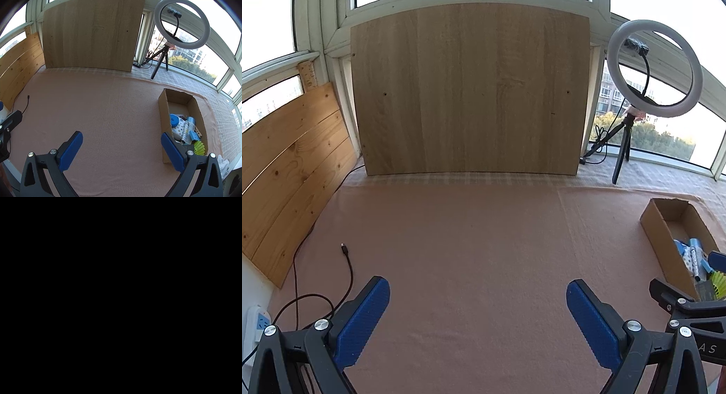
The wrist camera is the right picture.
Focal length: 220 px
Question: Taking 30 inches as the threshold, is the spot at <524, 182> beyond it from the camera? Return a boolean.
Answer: False

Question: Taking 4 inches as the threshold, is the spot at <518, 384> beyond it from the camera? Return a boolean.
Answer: True

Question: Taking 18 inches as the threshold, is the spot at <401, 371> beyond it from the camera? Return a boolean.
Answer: False

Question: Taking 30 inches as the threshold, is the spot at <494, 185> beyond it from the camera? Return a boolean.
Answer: False

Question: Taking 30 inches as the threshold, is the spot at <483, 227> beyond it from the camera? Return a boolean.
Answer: False

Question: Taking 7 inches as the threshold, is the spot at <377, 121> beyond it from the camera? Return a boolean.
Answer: True

